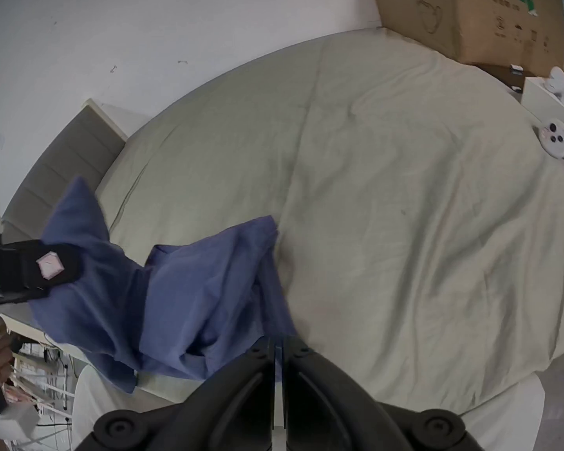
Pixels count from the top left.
Operator: Which is closer to the camera if you compare point 301,174 and point 394,268?
1) point 301,174
2) point 394,268
Robot: 2
Operator: Where along the depth axis is point 404,265, counting from the camera?
1) 0.359 meters
2) 0.183 meters
3) 0.701 meters
4) 1.370 meters
Robot: 2
Operator: Judging from the image, how far is point 118,229 from point 319,125?
1) 0.788 meters
2) 0.498 meters
Robot: 2
Operator: need distance point 394,268 to point 392,206
1) 0.070 meters
2) 0.129 meters
Robot: 1
